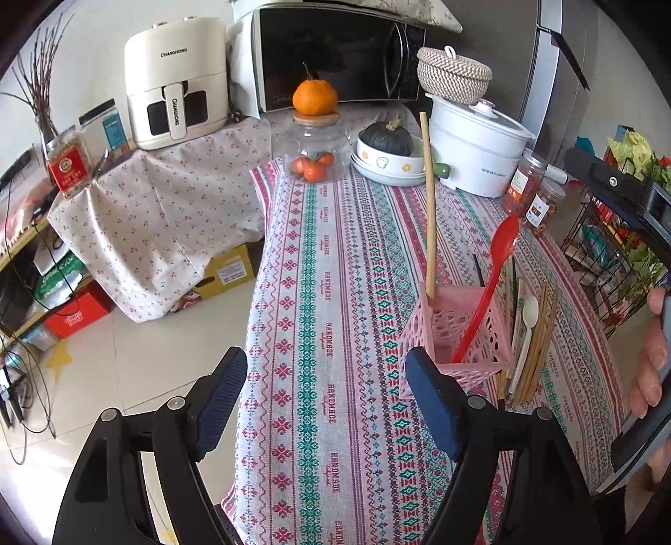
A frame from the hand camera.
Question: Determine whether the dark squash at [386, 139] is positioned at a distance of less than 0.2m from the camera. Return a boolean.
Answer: false

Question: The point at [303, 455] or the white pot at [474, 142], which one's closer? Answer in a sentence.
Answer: Between the white pot at [474, 142] and the point at [303, 455], the one closer to the camera is the point at [303, 455].

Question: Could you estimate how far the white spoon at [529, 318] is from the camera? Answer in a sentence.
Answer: The white spoon at [529, 318] lies at roughly 0.287m from the camera.

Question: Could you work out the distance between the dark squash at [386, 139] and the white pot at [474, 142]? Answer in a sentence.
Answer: In the real scene, the dark squash at [386, 139] and the white pot at [474, 142] are separated by 0.175m, point to point.

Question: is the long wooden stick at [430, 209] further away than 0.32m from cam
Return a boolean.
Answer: false

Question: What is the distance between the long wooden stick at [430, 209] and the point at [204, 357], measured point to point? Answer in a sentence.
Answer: As the crow flies, the long wooden stick at [430, 209] to the point at [204, 357] is 0.614m.

